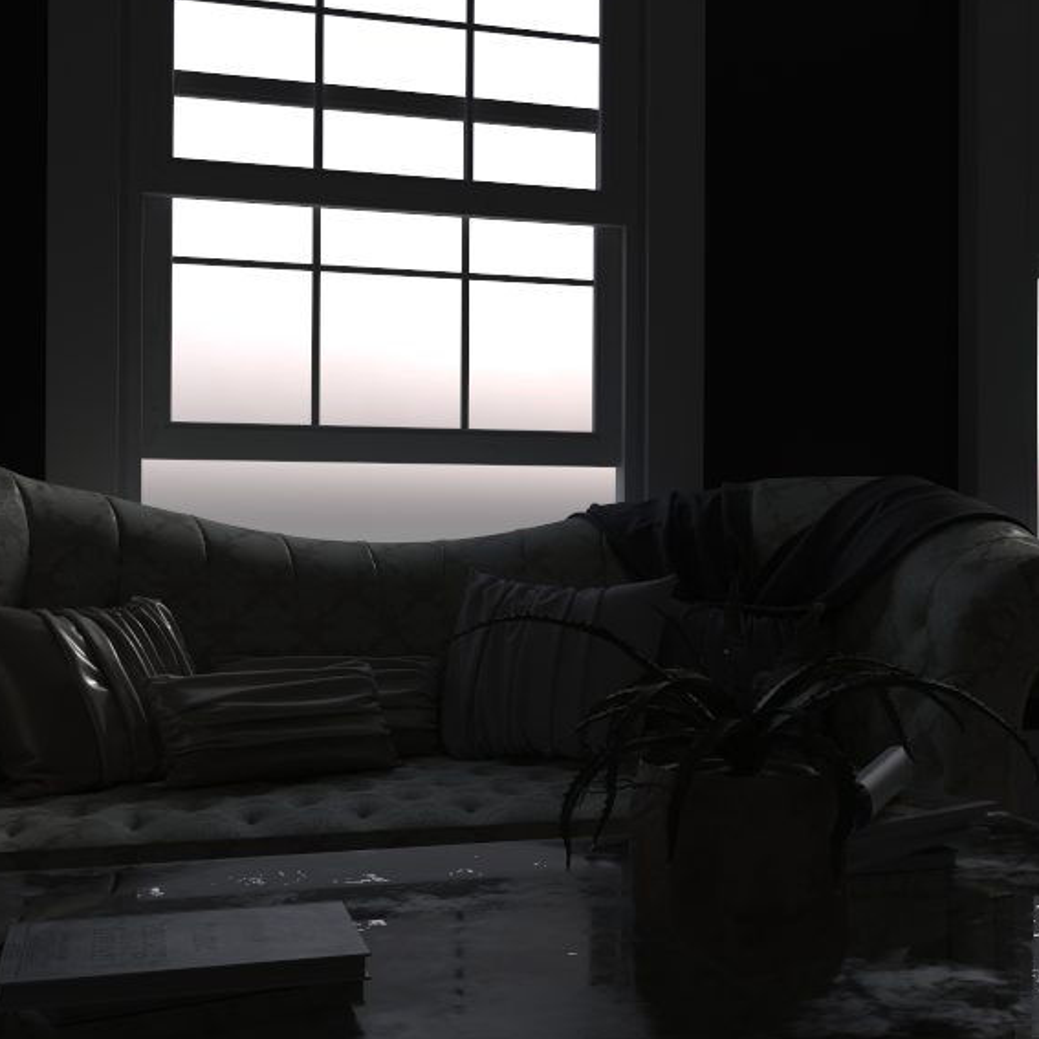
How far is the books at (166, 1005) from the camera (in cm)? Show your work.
Edges: (41, 1019), (325, 995)
Real size ≈ 27.1 cm
Size in the image = √((325 - 41)² + (1019 - 995)²) = 285 px
Focal length ≈ 1620 px
Distance from the camera = focal length · real size / size in the image = 1620 · 27.1 / 285 = 154.0 cm
